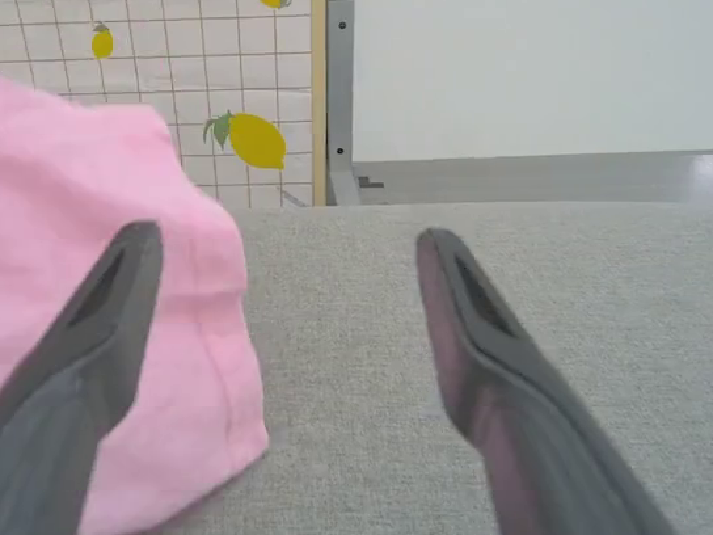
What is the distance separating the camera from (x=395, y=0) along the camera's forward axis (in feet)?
3.266

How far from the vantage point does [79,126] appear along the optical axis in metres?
0.194

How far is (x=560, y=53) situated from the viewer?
1.073 m

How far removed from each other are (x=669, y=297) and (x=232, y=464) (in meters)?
0.251

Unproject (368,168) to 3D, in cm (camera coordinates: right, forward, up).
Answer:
(2.3, 116.5, 17.8)

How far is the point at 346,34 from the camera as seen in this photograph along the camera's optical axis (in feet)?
3.299

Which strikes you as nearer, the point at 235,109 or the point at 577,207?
the point at 577,207

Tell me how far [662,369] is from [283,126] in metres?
0.682

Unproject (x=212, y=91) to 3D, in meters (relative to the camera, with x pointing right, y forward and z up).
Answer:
(-0.198, 0.869, 0.246)

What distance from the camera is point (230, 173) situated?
3.095 feet

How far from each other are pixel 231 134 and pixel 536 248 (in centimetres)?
60.4

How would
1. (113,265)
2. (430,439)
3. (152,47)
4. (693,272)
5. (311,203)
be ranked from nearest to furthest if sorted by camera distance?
(113,265)
(430,439)
(693,272)
(152,47)
(311,203)

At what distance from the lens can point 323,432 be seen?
10.69 inches

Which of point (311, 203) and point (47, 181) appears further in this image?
point (311, 203)

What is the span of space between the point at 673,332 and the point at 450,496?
0.524 ft

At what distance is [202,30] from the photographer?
820mm

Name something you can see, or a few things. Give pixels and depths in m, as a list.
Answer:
- grey padded table (604, 304): 0.359 m

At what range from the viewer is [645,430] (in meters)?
0.285
